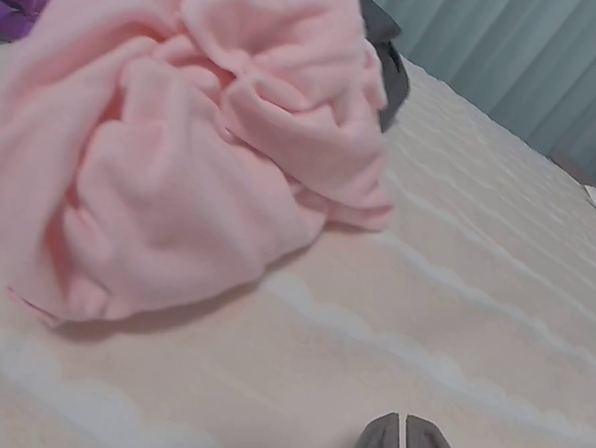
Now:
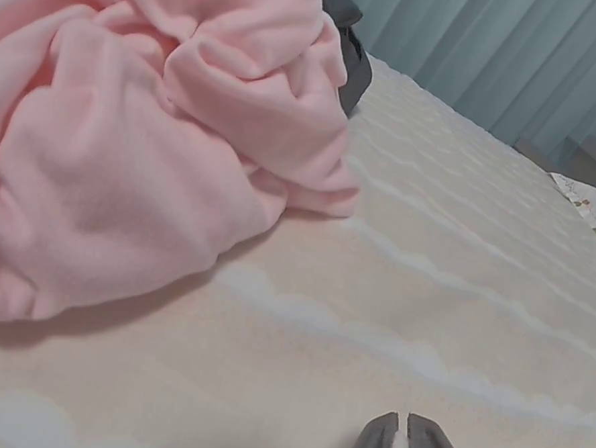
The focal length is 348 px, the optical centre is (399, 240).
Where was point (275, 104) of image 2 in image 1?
[321, 134]
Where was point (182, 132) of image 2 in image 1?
[237, 158]
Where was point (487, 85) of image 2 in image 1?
[524, 93]
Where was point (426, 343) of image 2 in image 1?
[448, 355]
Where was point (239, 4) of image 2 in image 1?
[288, 39]
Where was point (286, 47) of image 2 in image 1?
[332, 82]
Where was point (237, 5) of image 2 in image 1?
[286, 40]
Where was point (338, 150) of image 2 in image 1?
[376, 170]
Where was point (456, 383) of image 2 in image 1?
[473, 394]
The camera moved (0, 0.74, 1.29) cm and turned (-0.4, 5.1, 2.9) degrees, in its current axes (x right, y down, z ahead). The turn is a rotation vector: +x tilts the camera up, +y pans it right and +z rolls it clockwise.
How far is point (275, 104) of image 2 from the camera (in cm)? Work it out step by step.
Same point in image 1: (321, 134)
Lens distortion: too large to triangulate
Depth by eye ≈ 11.3 cm
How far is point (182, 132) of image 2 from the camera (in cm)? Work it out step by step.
Same point in image 1: (237, 158)
Lens distortion: too large to triangulate
Depth by eye ≈ 9.1 cm
